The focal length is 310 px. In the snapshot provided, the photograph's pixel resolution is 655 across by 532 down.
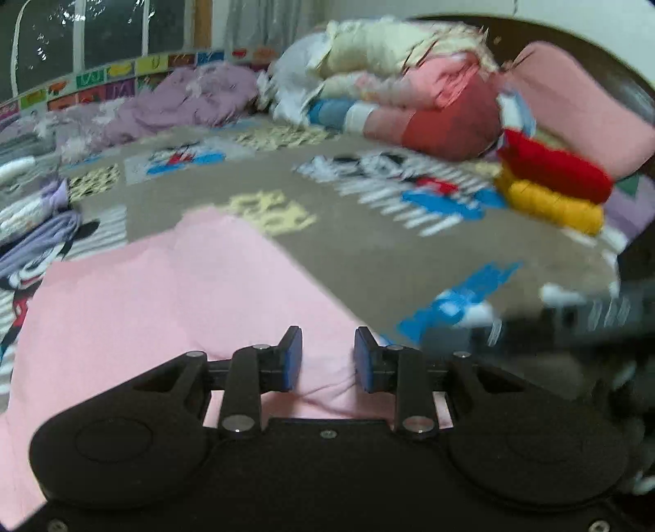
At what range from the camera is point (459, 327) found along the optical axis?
215 mm

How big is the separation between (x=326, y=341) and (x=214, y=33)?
1.829m

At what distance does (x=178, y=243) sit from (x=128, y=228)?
0.436ft

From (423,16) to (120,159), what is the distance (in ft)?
4.625

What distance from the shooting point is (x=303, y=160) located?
0.595 metres

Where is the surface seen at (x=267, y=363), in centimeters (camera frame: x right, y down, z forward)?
(-2.0, 3.2, 9.3)

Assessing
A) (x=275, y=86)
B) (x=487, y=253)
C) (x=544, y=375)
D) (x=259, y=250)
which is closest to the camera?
(x=544, y=375)

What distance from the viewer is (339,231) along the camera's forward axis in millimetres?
338

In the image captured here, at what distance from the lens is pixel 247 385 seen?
7.4 cm

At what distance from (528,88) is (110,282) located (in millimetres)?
1106

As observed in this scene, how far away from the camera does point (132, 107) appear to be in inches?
40.91

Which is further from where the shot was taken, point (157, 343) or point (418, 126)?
point (418, 126)

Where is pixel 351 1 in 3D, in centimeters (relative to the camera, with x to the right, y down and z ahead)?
(12.7, -154.8, 130.9)

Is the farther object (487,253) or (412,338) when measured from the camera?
(487,253)

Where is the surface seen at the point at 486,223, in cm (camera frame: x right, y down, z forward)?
(21.3, -5.4, 37.3)

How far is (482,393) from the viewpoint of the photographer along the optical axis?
6.7 cm

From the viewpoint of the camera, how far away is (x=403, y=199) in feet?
1.386

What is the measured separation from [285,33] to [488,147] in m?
1.494

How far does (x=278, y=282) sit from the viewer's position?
223 mm

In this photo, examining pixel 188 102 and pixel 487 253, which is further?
pixel 188 102

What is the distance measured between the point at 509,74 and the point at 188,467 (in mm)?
1170

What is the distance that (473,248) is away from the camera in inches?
12.41

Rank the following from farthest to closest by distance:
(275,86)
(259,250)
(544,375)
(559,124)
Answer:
(275,86) > (559,124) > (259,250) > (544,375)
